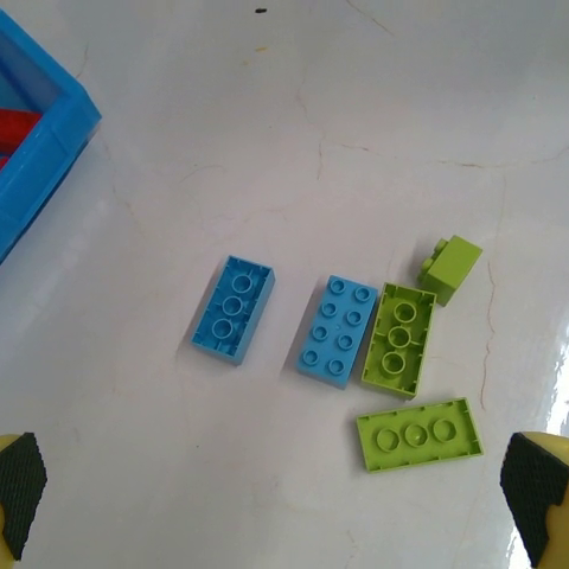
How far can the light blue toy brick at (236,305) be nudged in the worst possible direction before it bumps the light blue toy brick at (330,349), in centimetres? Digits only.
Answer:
3.2
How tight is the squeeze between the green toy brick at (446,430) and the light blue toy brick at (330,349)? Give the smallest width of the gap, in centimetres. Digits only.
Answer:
2.0
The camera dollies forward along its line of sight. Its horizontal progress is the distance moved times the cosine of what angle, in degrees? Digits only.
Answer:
67
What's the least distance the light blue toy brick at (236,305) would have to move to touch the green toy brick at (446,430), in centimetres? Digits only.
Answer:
7.6
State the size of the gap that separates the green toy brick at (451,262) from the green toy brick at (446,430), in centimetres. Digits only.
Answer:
5.6
